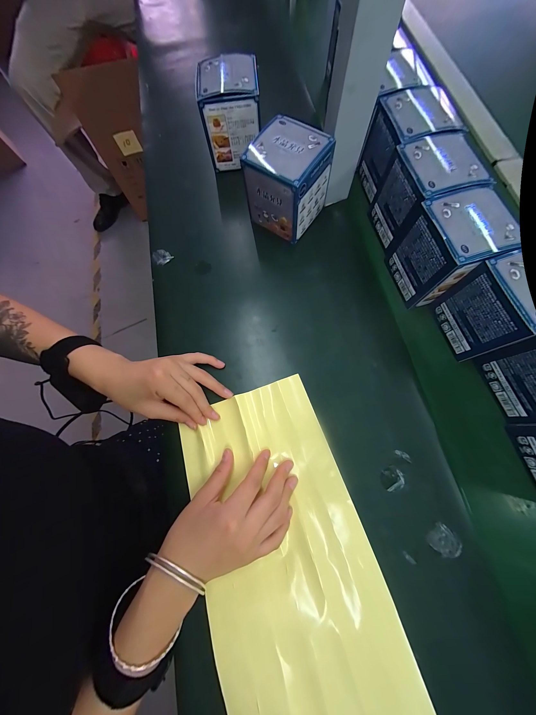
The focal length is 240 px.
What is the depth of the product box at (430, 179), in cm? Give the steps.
Edge pixels: (372, 224), (479, 157)
True span ≈ 15.7 cm
Apparent span = √((479 − 372)² + (224 − 157)²) = 126 px
Depth = focal length × true span ÷ apparent span = 240 × 15.7 ÷ 126 = 29.9 cm
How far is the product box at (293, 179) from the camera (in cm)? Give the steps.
Edge pixels: (310, 126), (259, 226)
True span ≈ 14.7 cm
Apparent span = √((310 − 259)² + (226 − 126)²) = 112 px
Depth = focal length × true span ÷ apparent span = 240 × 14.7 ÷ 112 = 31.5 cm
